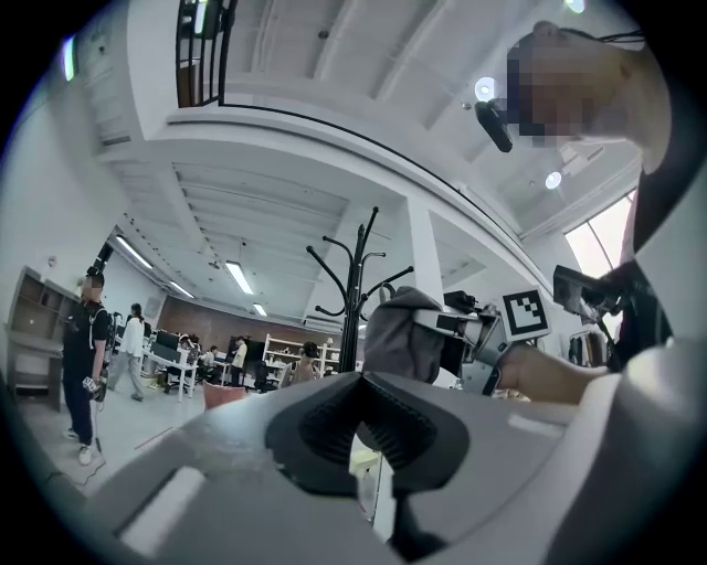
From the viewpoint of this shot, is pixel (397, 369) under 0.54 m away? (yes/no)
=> Yes.
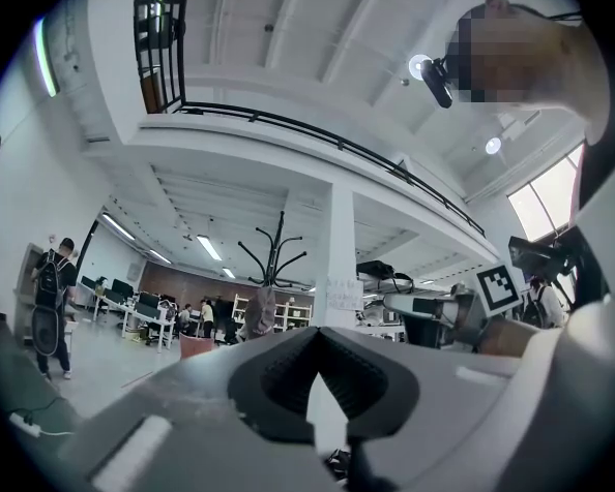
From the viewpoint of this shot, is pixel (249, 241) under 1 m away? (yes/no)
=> No.
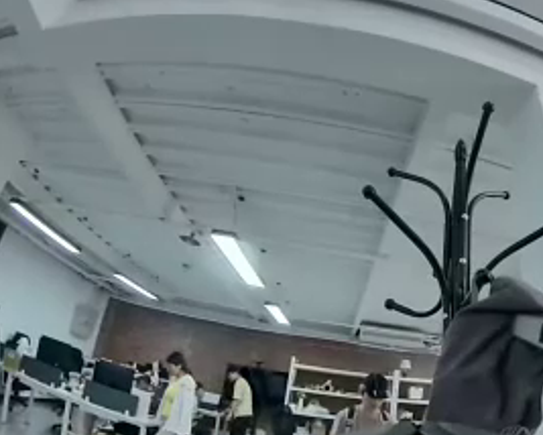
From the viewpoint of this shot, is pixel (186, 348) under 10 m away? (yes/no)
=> Yes.
